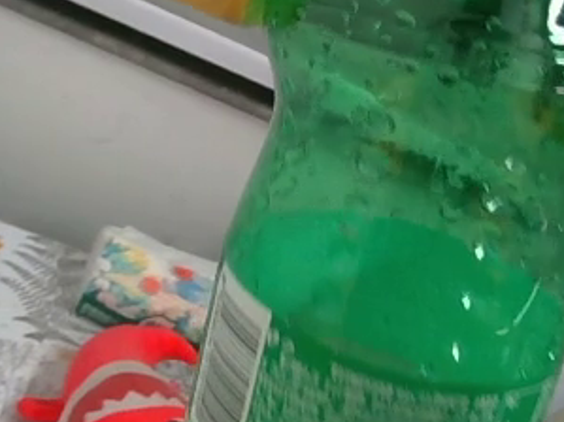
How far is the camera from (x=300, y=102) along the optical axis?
0.348 ft

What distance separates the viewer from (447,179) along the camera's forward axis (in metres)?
0.10

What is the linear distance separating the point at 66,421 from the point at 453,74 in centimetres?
43.1

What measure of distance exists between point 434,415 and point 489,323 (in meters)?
0.01

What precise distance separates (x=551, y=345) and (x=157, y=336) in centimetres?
51.1

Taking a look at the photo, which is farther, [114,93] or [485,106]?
[114,93]

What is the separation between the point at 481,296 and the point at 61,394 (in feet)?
1.68

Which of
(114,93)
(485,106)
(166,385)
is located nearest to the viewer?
(485,106)

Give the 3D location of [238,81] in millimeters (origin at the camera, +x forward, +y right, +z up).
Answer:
(738, -44, 129)

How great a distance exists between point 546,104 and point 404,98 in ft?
0.06

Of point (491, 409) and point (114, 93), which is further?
point (114, 93)

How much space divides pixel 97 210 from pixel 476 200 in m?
0.75

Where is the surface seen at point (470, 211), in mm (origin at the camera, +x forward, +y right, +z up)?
(100, 25, 0)

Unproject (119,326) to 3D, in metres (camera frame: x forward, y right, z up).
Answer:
(0.579, -0.128, -0.091)

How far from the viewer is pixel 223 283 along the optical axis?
11.9 cm

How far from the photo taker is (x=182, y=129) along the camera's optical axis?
76.5 centimetres

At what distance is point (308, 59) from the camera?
0.334 feet

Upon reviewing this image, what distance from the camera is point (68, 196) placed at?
2.646 feet

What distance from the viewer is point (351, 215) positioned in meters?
0.10

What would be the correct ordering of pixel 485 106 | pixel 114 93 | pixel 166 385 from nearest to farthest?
pixel 485 106 → pixel 166 385 → pixel 114 93

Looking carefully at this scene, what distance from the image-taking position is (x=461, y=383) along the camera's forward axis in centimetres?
10.3

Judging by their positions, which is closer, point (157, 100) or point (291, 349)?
point (291, 349)

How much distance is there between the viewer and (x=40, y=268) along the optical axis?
0.65 metres
